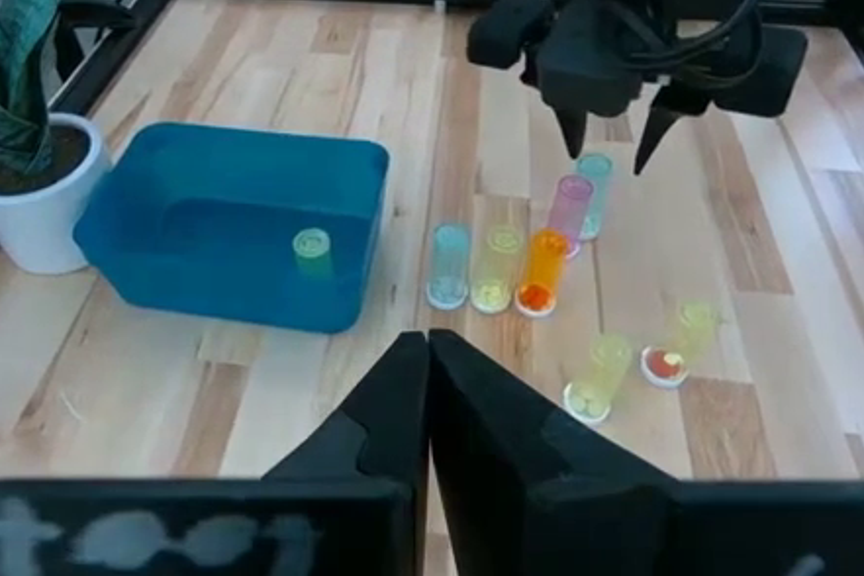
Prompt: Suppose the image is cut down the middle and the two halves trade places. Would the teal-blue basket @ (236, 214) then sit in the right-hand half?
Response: yes

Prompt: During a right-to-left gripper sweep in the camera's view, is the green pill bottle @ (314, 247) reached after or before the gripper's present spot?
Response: after

